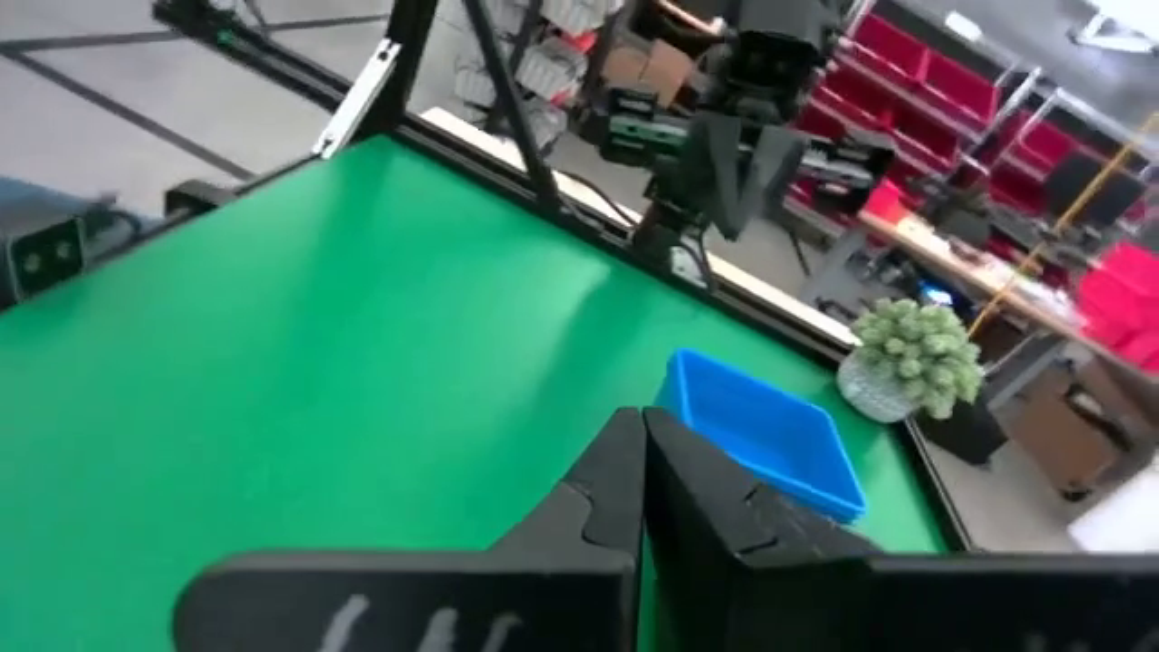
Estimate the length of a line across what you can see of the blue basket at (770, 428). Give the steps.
Physical size ≈ 16.2 cm
Edge pixels: (669, 372), (859, 483)
Apparent size = √((859 - 669)² + (483 - 372)²) = 220 px
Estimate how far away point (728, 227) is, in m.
0.325
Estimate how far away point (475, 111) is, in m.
2.703
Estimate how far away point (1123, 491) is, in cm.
262.8
